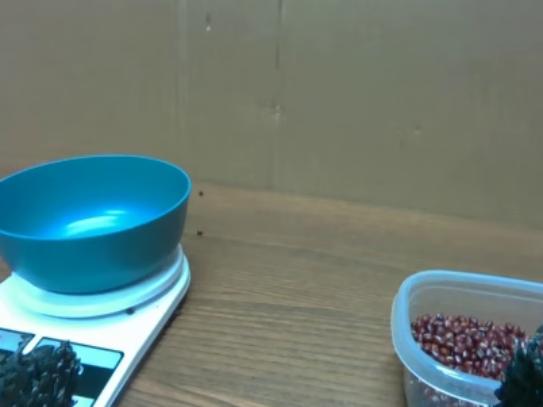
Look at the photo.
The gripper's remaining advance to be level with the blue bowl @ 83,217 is 321 mm.
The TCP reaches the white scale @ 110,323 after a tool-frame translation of 143 mm left, 149 mm down and 197 mm forward.
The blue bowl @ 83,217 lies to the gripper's left.
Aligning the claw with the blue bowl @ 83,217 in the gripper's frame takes 213 mm left and 118 mm down.
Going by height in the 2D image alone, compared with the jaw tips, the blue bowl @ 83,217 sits higher.
